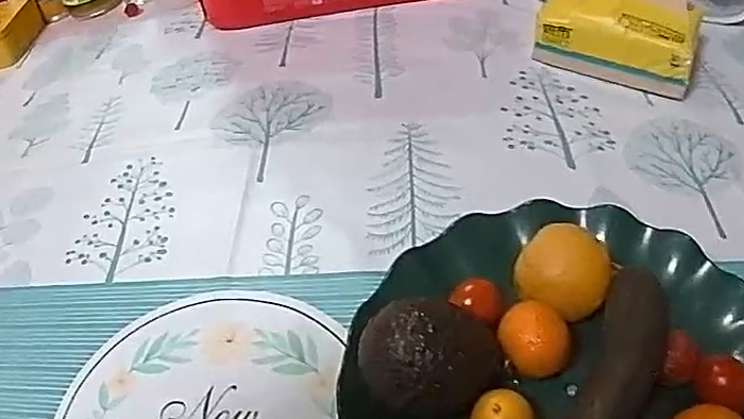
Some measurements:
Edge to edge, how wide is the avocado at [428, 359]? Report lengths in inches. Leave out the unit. 2.7
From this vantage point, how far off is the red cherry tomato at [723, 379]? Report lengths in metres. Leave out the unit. 0.296
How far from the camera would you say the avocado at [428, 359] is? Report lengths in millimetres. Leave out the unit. 296
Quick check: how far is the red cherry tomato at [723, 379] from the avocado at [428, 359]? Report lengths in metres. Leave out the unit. 0.151
